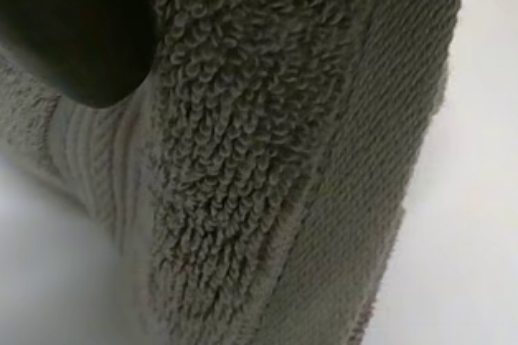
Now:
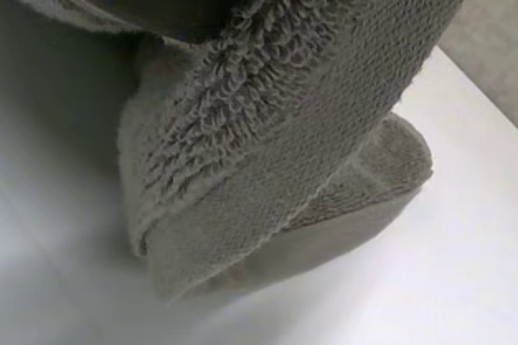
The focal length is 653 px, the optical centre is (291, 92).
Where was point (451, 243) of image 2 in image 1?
out of view
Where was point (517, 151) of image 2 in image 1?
out of view
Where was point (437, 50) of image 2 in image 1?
out of view
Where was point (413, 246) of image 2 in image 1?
out of view
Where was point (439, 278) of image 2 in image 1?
out of view
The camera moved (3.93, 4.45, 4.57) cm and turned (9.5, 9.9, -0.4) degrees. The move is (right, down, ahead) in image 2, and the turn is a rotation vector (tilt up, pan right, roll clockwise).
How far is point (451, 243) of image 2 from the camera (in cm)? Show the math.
Match in image 1: out of view, so can't triangulate
Estimated depth ≈ 40.5 cm
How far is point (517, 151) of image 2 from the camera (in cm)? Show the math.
Match in image 1: out of view, so can't triangulate
Estimated depth ≈ 61.5 cm
